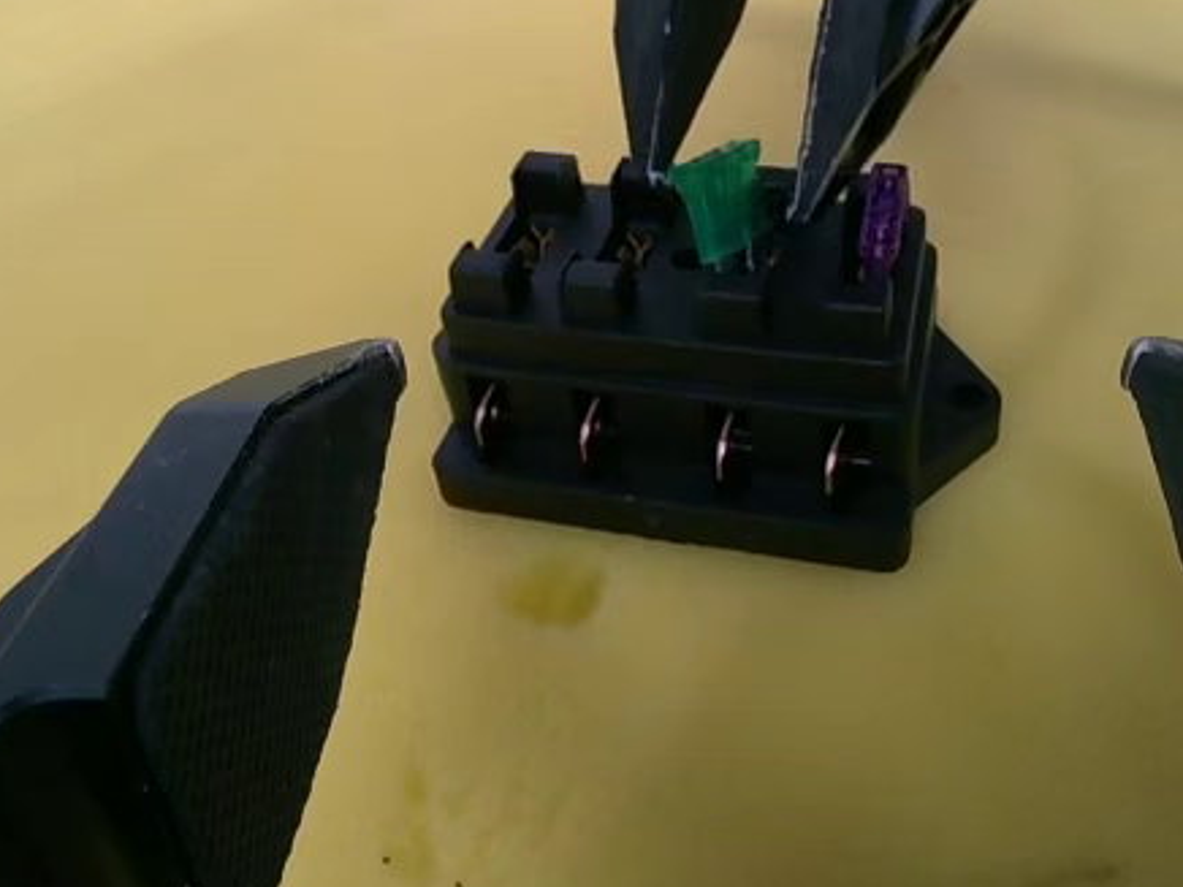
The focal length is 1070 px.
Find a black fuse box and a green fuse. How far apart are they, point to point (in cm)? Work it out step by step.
Black fuse box: pixel (777, 408), depth: about 13.1 cm
Green fuse: pixel (723, 185), depth: about 13.3 cm
Gap across the image: about 2.8 cm
Depth gap = 13.3 - 13.1 = 0.2 cm
Distance = sqrt(gap across the image^2 + depth gap^2) = sqrt(2.8^2 + 0.2^2) = 2.8 cm
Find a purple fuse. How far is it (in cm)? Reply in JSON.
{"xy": [891, 185], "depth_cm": 13.5}
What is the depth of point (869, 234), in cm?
13.0
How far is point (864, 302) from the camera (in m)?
0.12
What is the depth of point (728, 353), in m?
0.13
